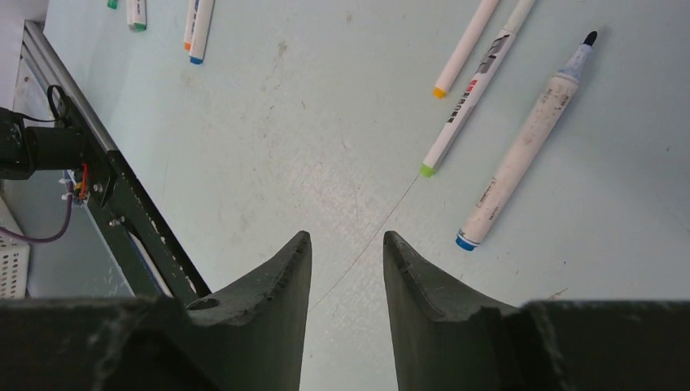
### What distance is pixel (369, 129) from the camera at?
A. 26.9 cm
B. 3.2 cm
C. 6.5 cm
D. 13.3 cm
A

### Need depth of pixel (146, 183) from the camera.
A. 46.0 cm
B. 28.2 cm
A

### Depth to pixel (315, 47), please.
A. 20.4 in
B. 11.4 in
B

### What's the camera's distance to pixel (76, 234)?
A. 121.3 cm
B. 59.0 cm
B

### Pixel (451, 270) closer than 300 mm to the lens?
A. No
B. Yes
B

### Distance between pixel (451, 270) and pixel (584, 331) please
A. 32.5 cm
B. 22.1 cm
B

